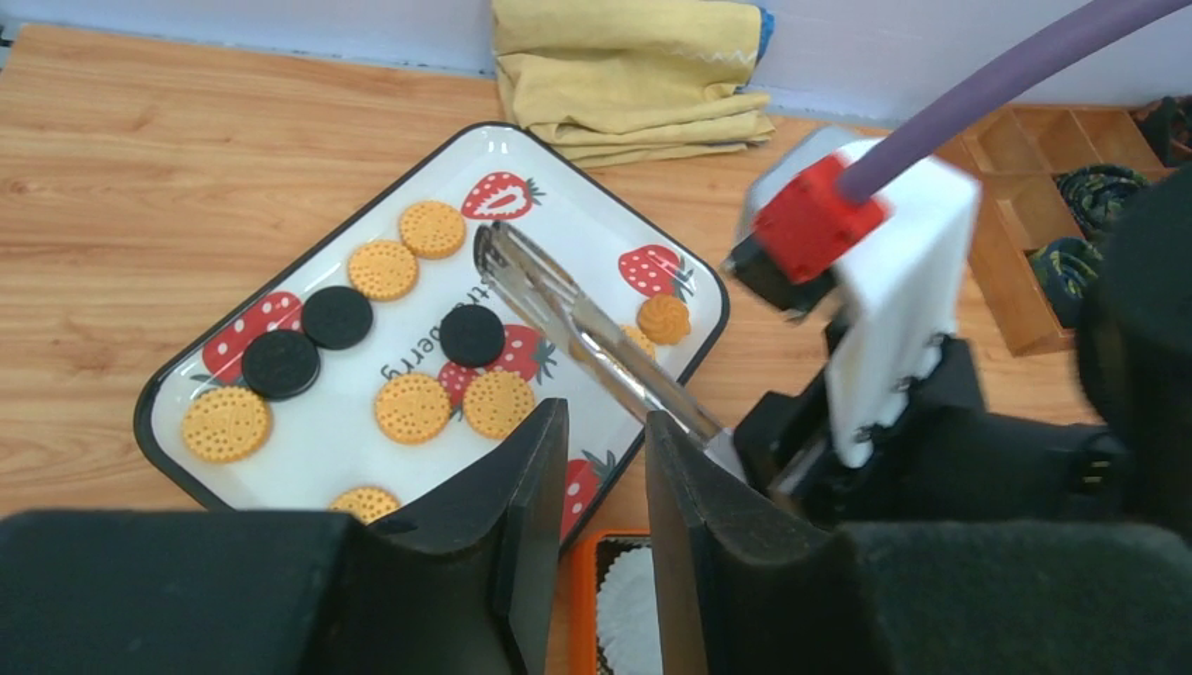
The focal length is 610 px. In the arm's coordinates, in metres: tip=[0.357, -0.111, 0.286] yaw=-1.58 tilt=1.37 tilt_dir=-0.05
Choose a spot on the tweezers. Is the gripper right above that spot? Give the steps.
Tweezers: pixel (651, 393)
Where the gripper would land: (516, 565)
Error right in the image ≈ 0.025 m
Error up in the image ≈ 0.027 m
Image right, in the arm's axes = (cos(yaw), sin(yaw)) = (cos(-1.58), sin(-1.58)) = (-0.009, -1.000)
Image up, in the arm's axes = (-sin(yaw), cos(yaw)) = (1.000, -0.009)
Move = error right · image right + error up · image up = 0.025 · (-0.009, -1.000) + 0.027 · (1.000, -0.009) = (0.027, -0.025) m
Target = tip + move = (0.357, -0.111) + (0.027, -0.025) = (0.384, -0.136) m
Length of the move = √(0.027² + (-0.025)²) = 0.037 m
Lined up (within 0.02 m)? 0.037 ≥ 0.02, so no
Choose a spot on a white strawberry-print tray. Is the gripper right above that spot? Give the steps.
White strawberry-print tray: pixel (494, 172)
Where the gripper would land: (516, 565)
Error right in the image ≈ -0.047 m
Error up in the image ≈ 0.302 m
Image right, in the arm's axes = (cos(yaw), sin(yaw)) = (cos(-1.58), sin(-1.58)) = (-0.009, -1.000)
Image up, in the arm's axes = (-sin(yaw), cos(yaw)) = (1.000, -0.009)
Move = error right · image right + error up · image up = -0.047 · (-0.009, -1.000) + 0.302 · (1.000, -0.009) = (0.302, 0.044) m
Target = tip + move = (0.357, -0.111) + (0.302, 0.044) = (0.659, -0.067) m
Length of the move = √(0.302² + 0.044²) = 0.305 m
Lined up (within 0.02 m)? 0.305 ≥ 0.02, so no
